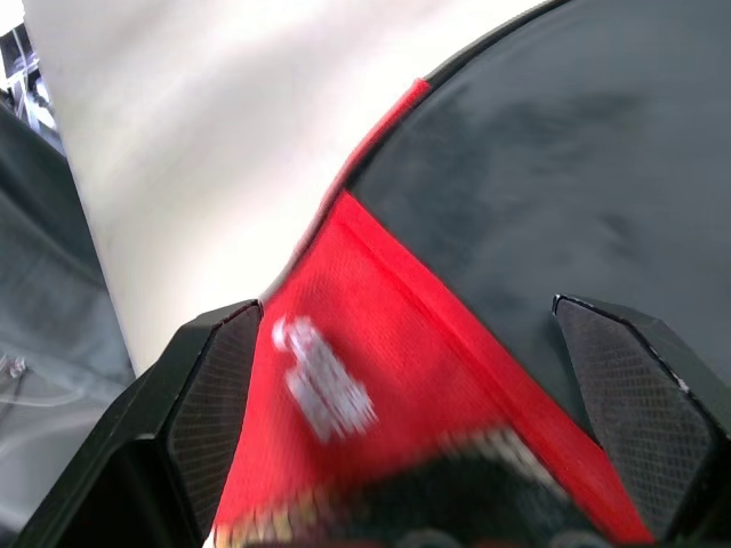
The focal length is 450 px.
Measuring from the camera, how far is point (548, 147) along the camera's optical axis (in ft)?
0.474

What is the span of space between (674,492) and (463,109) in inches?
5.26

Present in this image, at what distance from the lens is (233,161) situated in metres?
0.198

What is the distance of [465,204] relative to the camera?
144 mm

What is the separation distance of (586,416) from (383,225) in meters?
0.079

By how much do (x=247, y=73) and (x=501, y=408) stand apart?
0.634ft

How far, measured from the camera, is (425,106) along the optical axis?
16.8 centimetres

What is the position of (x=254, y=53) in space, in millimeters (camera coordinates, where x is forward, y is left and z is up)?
(224, 53, 111)

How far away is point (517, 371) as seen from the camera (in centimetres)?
11.3

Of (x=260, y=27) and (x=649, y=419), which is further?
(x=260, y=27)

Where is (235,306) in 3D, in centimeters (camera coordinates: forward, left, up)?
(9.5, 2.6, -0.7)

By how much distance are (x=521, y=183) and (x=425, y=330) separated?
0.189ft

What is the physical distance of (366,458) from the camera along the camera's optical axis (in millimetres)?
113

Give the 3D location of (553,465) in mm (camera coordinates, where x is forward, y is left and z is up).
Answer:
(101, -44, -43)

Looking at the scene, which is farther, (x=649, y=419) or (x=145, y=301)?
(x=145, y=301)

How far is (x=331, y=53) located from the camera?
8.27 inches

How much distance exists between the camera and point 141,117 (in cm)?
22.8

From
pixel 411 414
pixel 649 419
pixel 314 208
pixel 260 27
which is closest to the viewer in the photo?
pixel 649 419

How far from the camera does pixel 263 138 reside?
199 millimetres

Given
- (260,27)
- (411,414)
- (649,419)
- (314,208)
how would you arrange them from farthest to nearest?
(260,27), (314,208), (411,414), (649,419)

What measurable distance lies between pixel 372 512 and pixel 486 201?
0.311 feet

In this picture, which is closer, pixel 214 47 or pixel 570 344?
pixel 570 344

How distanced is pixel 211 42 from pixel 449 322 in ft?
0.674
